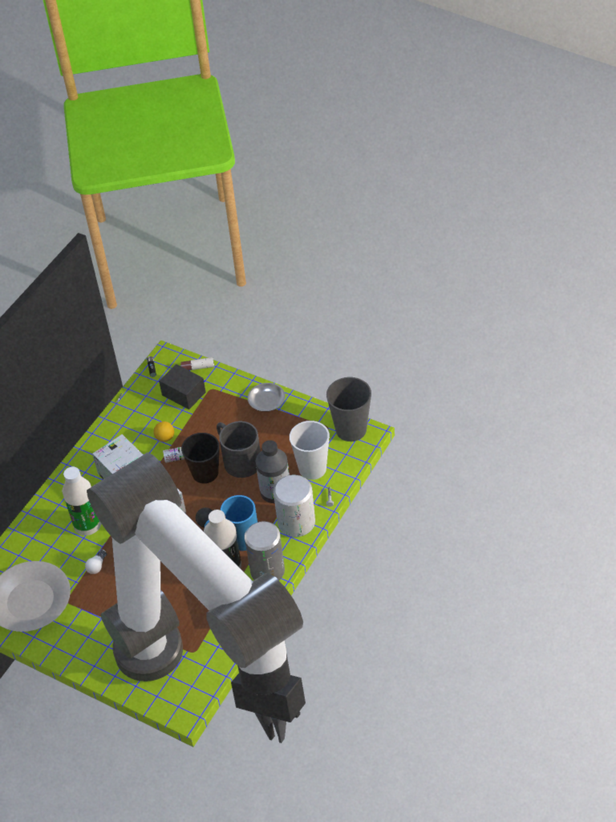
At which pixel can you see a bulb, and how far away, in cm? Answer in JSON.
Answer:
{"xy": [95, 562], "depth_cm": 274.7}

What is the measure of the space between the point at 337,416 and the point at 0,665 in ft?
3.527

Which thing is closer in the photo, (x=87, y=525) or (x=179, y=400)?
(x=87, y=525)

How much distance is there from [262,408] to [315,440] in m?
0.184

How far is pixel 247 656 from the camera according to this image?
6.640 feet

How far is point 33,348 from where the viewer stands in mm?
3007

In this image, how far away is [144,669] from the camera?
8.467 ft

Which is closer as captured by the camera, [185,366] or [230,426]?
[230,426]

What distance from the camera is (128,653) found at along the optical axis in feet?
8.288

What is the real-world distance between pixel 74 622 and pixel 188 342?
1459 millimetres

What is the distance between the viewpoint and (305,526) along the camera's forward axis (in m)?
2.772

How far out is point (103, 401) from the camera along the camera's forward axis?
3351 millimetres

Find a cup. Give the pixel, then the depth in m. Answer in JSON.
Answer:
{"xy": [310, 448], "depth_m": 2.892}

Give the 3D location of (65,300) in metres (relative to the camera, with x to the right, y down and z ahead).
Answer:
(-0.519, -0.236, 3.055)

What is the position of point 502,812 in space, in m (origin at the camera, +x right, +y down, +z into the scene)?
(0.417, 0.861, 3.064)

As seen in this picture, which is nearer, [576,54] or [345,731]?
[345,731]

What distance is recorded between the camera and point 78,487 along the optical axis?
8.957 ft

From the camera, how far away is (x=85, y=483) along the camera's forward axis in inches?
108.03

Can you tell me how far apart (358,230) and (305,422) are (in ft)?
5.091
